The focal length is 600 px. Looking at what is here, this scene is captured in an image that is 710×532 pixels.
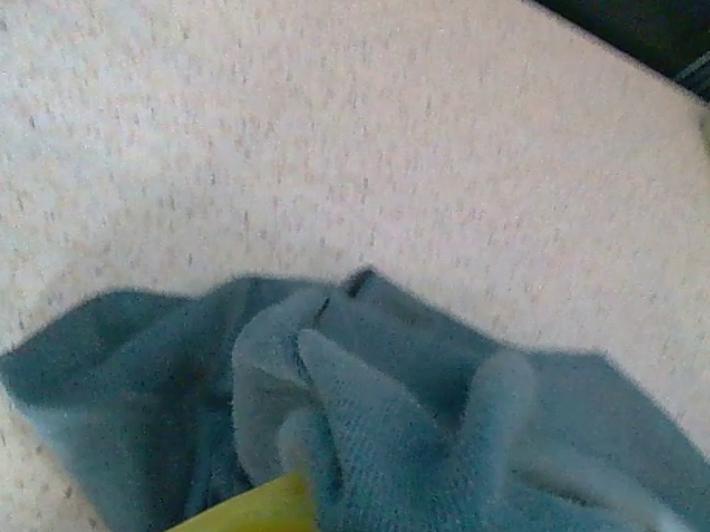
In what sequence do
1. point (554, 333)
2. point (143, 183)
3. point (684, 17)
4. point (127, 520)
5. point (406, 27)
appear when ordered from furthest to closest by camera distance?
point (684, 17), point (406, 27), point (554, 333), point (143, 183), point (127, 520)

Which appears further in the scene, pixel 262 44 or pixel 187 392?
pixel 262 44

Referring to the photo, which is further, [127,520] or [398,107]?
[398,107]

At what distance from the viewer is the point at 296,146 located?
363 mm

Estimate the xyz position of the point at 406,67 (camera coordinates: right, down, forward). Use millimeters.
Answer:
(38, -146, 443)

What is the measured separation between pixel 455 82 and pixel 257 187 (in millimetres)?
208

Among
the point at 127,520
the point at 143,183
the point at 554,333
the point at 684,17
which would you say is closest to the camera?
the point at 127,520

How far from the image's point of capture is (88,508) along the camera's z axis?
0.787 feet

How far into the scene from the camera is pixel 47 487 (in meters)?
0.235

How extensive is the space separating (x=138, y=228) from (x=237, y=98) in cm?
10.7

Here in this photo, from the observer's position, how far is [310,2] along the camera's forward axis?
0.418 metres

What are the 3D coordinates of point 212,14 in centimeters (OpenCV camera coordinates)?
(-8.7, -15.4, 37.0)

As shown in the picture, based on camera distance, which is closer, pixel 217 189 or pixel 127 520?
pixel 127 520

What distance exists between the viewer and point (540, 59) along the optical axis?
543 millimetres

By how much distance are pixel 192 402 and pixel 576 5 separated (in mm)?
545

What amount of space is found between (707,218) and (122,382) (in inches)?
22.28

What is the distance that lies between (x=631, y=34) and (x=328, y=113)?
0.415m

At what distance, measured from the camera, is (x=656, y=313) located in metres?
0.485

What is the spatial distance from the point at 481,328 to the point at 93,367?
0.231 m

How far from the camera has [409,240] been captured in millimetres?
380

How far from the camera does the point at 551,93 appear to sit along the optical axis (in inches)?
20.85

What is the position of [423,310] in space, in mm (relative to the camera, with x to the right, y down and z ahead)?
(40, 26, 350)

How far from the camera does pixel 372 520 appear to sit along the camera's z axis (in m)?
0.070
